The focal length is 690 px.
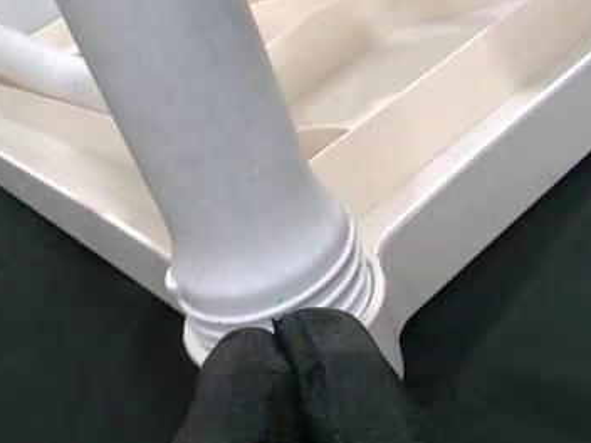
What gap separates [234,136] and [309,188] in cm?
2.1

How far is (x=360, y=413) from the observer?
2.64 inches

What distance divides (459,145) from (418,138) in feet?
0.048

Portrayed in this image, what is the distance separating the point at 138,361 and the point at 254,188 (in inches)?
4.15

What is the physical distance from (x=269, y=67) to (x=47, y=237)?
0.200m

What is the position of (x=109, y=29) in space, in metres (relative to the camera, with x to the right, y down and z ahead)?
(-0.030, -0.030, 0.109)

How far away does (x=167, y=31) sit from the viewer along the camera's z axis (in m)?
0.110

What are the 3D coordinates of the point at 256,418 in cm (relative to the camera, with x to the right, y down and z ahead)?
(-0.4, 1.9, 6.5)

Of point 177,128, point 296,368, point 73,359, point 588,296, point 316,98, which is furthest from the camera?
point 316,98

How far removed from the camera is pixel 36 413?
206mm

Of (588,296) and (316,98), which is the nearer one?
(588,296)

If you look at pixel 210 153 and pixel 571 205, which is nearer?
pixel 210 153

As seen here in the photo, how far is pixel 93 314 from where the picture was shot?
0.238 m

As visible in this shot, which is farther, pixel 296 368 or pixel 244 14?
pixel 244 14

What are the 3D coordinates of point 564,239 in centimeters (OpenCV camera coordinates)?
(7.1, 0.5, 18.8)

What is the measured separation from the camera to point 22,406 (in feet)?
0.693

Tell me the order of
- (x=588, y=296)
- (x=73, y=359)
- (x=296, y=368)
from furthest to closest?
(x=73, y=359) > (x=588, y=296) > (x=296, y=368)

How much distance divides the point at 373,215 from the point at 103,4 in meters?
0.114

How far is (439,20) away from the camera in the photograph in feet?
1.038

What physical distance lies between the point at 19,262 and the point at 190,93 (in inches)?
8.28

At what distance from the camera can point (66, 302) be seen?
0.825ft

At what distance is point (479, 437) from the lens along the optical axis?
0.146m

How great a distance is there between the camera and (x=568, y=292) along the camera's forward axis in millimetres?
174
